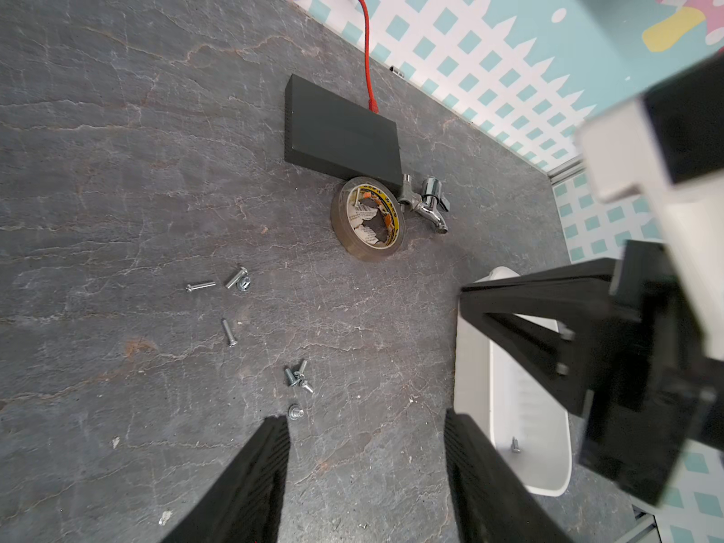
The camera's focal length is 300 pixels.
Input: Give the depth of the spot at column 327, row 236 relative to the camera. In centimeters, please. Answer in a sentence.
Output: In camera coordinates, the spot at column 327, row 236 has a depth of 34.6 centimeters.
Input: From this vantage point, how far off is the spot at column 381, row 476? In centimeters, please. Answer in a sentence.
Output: Along the camera's viewing axis, the spot at column 381, row 476 is 30.6 centimeters out.
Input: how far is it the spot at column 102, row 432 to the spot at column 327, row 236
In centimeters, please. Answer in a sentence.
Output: From the spot at column 102, row 432 to the spot at column 327, row 236 it is 24.0 centimeters.
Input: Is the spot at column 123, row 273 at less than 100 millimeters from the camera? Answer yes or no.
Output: no
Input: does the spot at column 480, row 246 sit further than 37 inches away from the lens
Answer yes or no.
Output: no
